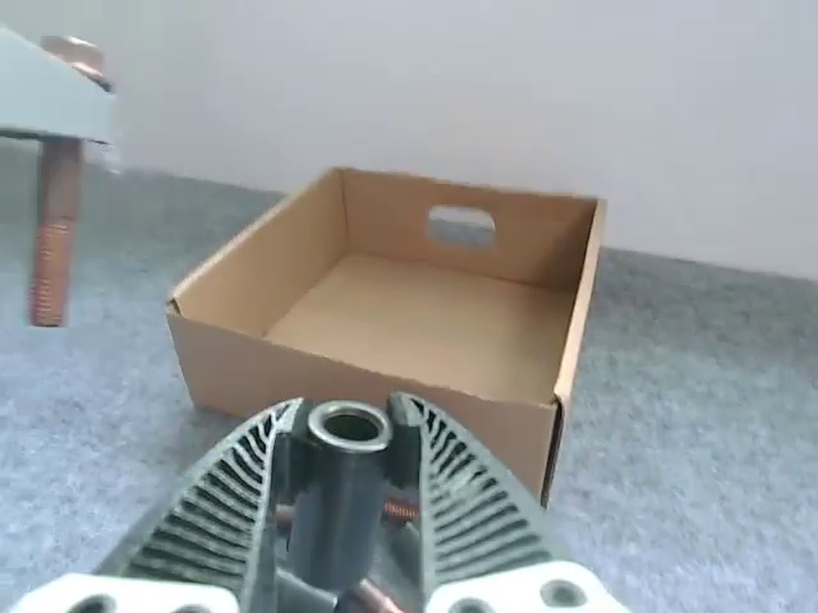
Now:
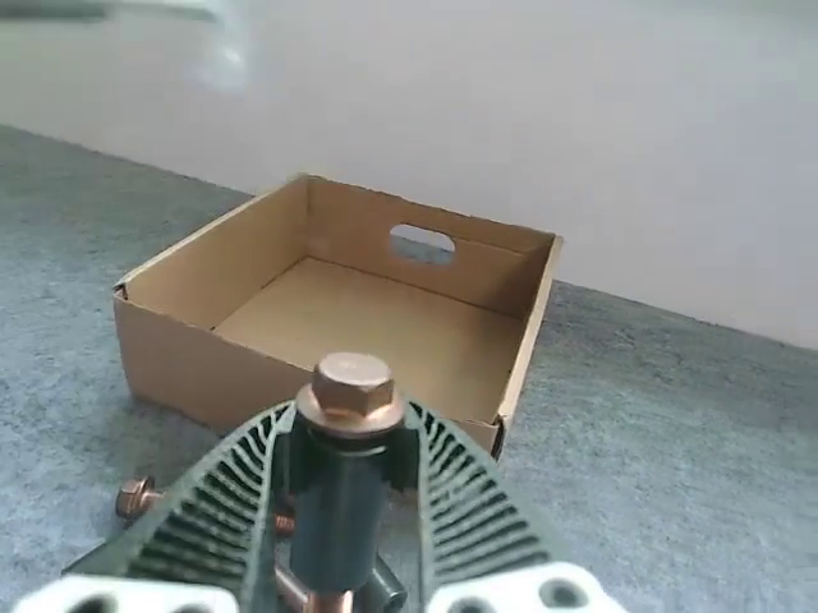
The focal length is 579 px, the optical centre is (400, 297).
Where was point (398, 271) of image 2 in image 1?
[441, 257]
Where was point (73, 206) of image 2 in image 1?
[123, 227]
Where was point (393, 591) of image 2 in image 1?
hidden
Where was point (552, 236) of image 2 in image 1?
[595, 200]
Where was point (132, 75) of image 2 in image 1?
[162, 93]
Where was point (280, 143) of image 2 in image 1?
[311, 142]
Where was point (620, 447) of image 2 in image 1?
[691, 417]
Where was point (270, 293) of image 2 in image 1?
[317, 292]
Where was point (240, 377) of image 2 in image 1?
[295, 382]
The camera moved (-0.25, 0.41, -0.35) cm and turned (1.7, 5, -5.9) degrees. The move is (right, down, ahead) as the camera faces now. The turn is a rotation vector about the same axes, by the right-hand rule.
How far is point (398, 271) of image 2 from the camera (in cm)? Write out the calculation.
Match in image 1: (441, 257)
Lens distortion: small
With the camera's turn undone = (441, 257) rotated by (-1.7, -5, 5.9) degrees = (393, 276)
Disparity in x = 393 − 398 = -5 px, too small to triangulate
Depth ≈ 41.3 cm
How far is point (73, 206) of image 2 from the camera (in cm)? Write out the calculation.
Match in image 1: (123, 227)
Lens distortion: small
With the camera's turn undone = (123, 227) rotated by (-1.7, -5, 5.9) degrees = (68, 210)
Disparity in x = 68 − 73 = -5 px, too small to triangulate
Depth ≈ 48.5 cm
